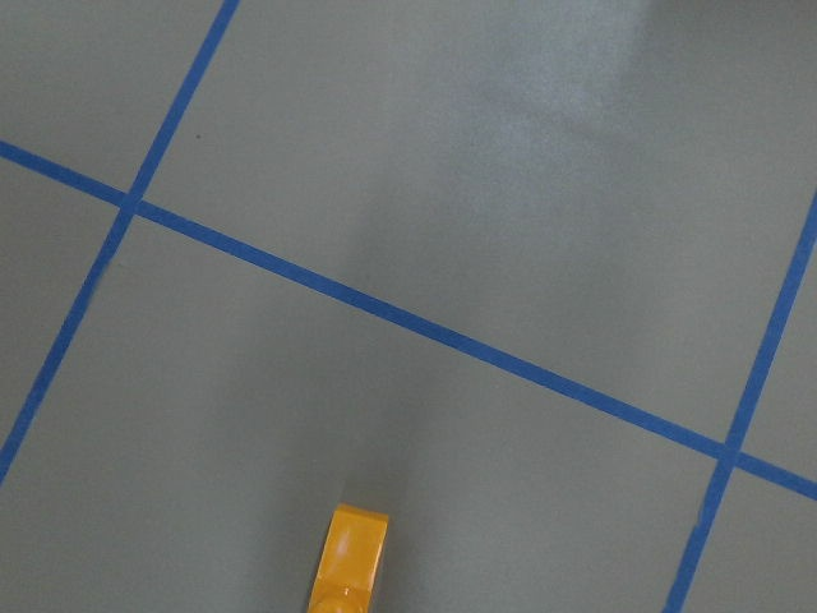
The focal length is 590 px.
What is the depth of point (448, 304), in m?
0.367
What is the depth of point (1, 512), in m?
0.354
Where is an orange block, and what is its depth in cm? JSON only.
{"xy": [352, 548], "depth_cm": 32.5}
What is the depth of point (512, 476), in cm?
35.5
